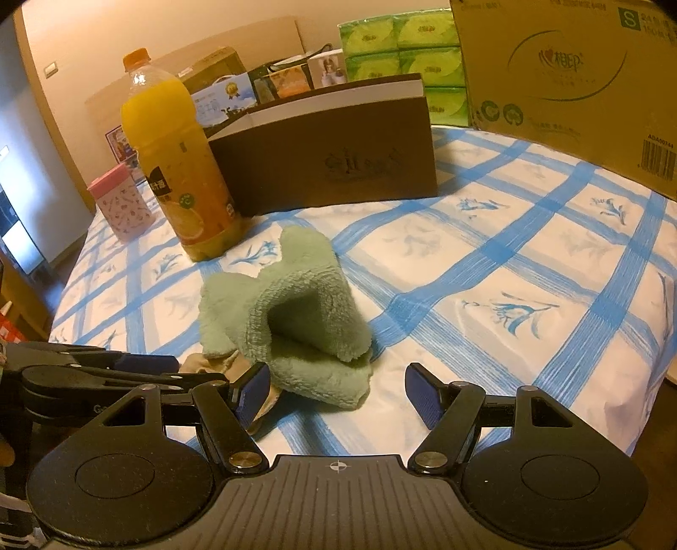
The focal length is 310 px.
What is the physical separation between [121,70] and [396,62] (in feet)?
5.317

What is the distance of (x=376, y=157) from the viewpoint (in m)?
0.320

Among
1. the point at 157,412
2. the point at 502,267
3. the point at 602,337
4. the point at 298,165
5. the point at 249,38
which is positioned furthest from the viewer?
the point at 249,38

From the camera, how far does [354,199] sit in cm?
36.5

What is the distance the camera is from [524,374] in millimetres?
165

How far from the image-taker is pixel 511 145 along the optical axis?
406 mm

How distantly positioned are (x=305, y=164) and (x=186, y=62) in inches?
65.00

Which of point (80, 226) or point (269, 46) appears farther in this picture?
point (80, 226)

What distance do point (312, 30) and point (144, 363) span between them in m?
2.000

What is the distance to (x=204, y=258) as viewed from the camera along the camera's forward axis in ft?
1.217

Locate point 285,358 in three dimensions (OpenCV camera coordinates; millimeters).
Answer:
(-29, 37, 174)

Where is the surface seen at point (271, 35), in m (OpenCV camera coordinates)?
(-0.398, -1.560, 1.418)

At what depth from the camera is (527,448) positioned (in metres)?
0.054

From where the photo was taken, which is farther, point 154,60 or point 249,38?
point 249,38

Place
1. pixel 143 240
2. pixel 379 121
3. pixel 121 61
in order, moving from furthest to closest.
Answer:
pixel 121 61 > pixel 143 240 > pixel 379 121

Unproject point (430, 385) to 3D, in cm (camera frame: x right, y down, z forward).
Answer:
(3.2, 3.2, 10.4)

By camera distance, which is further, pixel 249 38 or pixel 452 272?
pixel 249 38

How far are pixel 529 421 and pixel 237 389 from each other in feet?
0.296

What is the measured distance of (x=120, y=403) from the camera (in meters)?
0.070

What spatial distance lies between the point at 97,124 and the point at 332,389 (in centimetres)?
191.5

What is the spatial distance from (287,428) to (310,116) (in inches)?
11.62

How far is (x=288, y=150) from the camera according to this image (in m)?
0.333

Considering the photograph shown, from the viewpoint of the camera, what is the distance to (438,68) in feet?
1.524
